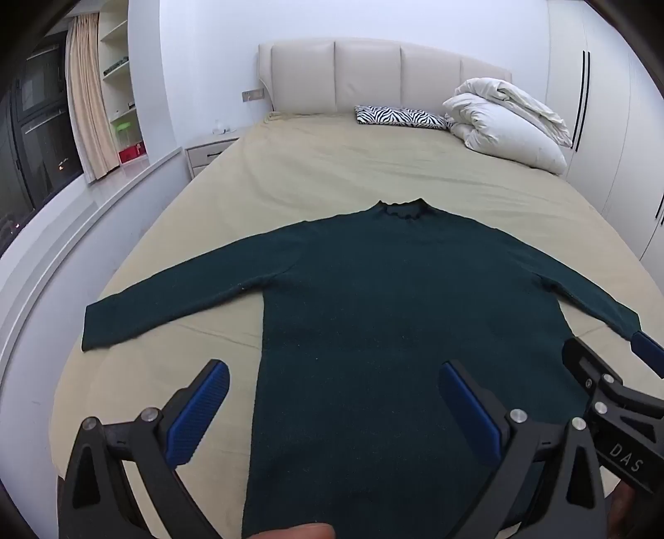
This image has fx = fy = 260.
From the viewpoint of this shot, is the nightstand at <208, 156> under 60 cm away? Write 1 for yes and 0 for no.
0
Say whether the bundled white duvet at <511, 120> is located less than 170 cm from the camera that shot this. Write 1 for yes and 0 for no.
1
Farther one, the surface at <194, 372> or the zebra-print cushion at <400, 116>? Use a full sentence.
Comparing how far the surface at <194, 372> and the zebra-print cushion at <400, 116> are from the camera, the farther is the zebra-print cushion at <400, 116>.
